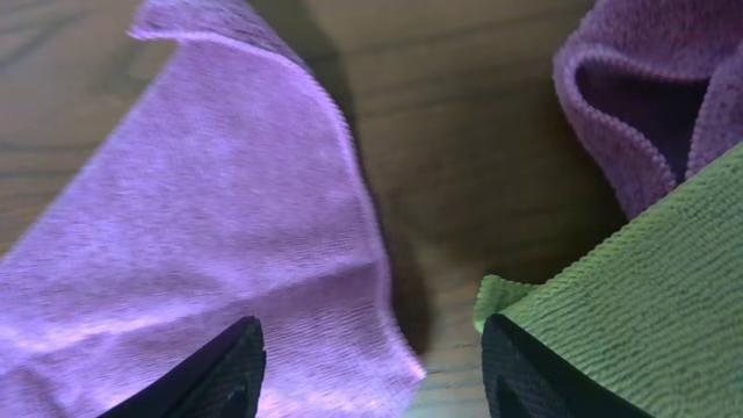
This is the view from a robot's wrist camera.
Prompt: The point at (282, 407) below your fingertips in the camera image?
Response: Yes.

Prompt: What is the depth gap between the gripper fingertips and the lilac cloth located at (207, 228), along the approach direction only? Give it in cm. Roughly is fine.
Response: Roughly 8 centimetres.

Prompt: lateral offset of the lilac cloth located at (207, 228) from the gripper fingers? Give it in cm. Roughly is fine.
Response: That's 7 centimetres to the left.

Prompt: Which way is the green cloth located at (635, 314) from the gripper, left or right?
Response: Right, that's it.

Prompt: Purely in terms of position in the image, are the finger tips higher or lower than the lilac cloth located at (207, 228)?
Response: The finger tips are lower in the image.

